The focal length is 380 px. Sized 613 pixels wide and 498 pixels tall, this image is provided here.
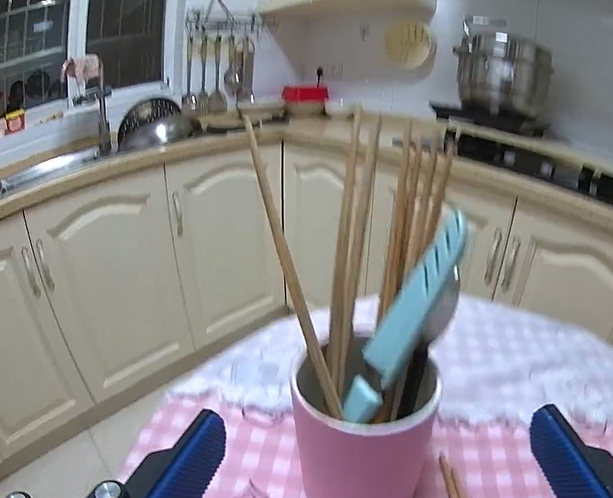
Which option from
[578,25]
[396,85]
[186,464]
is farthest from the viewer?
[396,85]

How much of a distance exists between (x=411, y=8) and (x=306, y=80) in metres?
0.72

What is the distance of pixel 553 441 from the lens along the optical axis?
7.8 centimetres

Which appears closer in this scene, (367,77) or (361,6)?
(361,6)

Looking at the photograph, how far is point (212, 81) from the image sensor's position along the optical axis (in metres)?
1.58

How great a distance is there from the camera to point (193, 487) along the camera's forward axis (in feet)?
0.28

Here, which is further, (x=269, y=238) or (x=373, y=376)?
(x=269, y=238)

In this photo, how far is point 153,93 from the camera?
4.891 ft

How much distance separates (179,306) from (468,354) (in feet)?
3.42

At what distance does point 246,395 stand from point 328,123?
4.354 feet

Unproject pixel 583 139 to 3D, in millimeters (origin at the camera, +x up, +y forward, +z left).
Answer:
(420, 1000, -908)

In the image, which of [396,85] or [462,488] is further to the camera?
[396,85]

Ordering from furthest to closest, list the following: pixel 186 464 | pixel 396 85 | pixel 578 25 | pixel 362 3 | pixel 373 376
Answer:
pixel 396 85 → pixel 362 3 → pixel 578 25 → pixel 373 376 → pixel 186 464

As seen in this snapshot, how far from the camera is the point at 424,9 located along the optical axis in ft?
4.20

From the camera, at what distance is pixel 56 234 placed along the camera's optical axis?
852mm

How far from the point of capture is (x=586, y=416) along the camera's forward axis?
0.802 ft

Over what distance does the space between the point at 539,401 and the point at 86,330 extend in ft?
3.70

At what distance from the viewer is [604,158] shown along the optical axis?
0.96 m

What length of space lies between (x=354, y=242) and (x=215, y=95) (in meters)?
1.62

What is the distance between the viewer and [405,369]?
19.5 centimetres

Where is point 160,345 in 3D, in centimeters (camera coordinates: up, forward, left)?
(-30.4, 119.0, 50.7)

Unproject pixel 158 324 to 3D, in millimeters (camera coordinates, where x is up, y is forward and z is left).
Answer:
(-229, 1164, 493)

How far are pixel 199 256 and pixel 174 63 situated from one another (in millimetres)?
931
